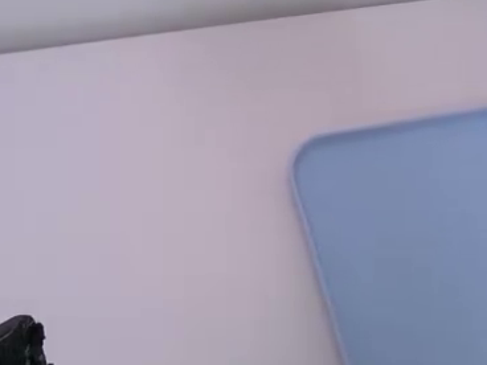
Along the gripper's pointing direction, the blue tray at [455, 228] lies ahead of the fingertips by 25.1 centimetres.
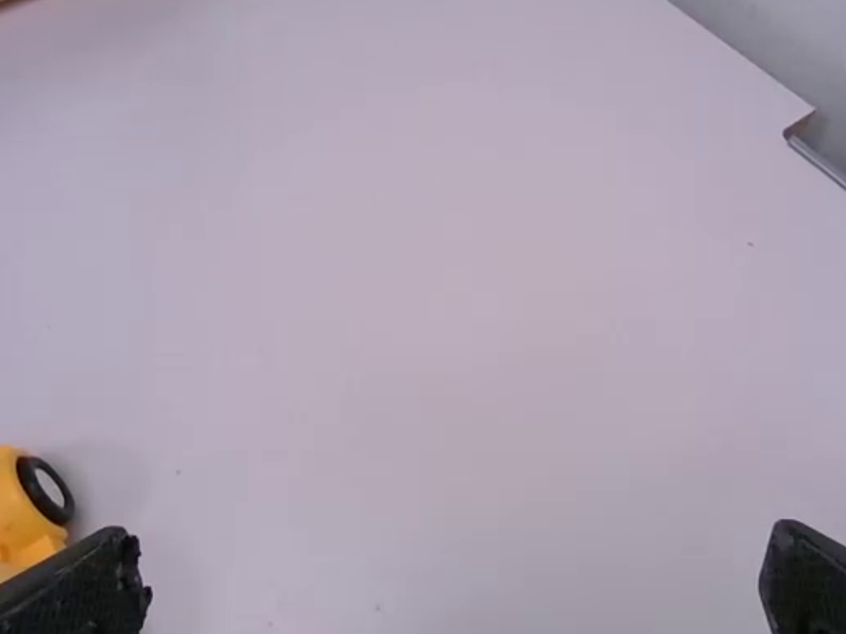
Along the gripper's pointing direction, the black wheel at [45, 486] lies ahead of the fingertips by 10.7 centimetres.
